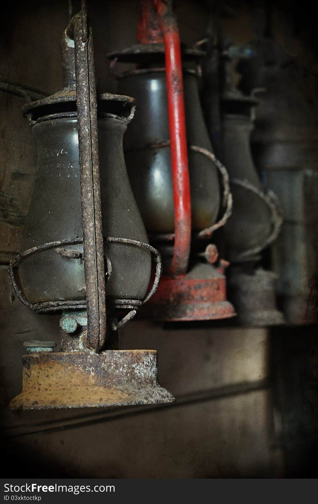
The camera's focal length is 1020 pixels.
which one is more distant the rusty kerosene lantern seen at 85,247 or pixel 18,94 pixel 18,94
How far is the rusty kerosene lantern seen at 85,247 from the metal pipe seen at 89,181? 59 mm
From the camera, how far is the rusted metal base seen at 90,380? 925 mm
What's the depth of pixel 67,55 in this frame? 985 mm
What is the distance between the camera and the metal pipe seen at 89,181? 913 mm
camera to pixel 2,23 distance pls 1087 mm
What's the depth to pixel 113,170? 979 mm
